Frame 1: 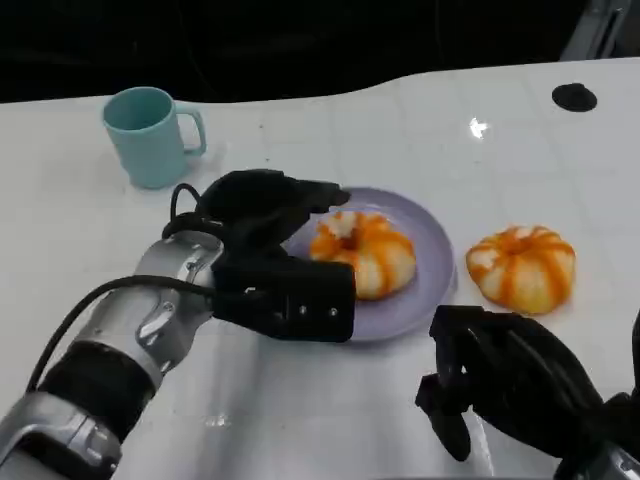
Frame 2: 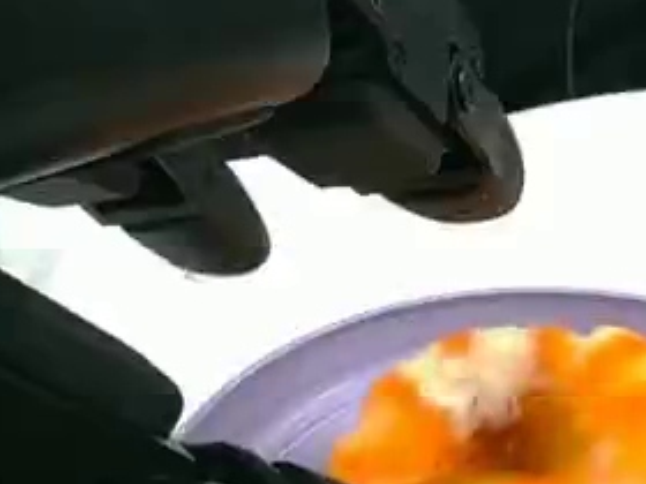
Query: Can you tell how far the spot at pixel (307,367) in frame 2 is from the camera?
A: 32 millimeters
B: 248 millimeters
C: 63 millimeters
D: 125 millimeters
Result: B: 248 millimeters
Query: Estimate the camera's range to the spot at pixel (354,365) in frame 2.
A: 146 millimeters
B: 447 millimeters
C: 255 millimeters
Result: C: 255 millimeters
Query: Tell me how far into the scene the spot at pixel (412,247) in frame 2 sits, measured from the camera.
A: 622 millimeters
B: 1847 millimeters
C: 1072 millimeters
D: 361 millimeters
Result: D: 361 millimeters
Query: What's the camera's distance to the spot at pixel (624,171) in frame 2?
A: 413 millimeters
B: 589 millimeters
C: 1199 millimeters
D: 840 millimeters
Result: A: 413 millimeters
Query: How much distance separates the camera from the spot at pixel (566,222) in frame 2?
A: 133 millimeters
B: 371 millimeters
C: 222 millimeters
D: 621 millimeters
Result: B: 371 millimeters
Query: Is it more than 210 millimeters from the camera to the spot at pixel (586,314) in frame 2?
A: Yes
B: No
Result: A: Yes
